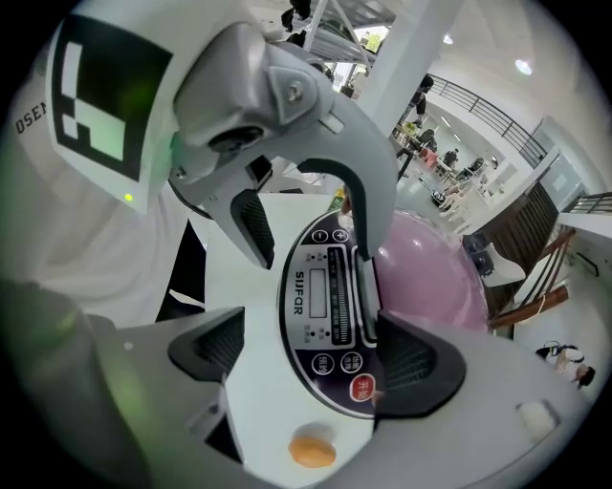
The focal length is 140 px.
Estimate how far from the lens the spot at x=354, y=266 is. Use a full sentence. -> Looking through the camera, the spot at x=354, y=266 is about 0.121 m away.
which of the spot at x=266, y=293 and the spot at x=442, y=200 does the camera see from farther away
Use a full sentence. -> Between the spot at x=266, y=293 and the spot at x=442, y=200, the greater distance from the camera belongs to the spot at x=442, y=200.
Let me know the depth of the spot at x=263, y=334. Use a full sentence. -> The distance from the camera to the spot at x=263, y=334 comes out to 0.241 m.
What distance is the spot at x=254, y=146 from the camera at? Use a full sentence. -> The depth at the spot at x=254, y=146 is 0.068 m.
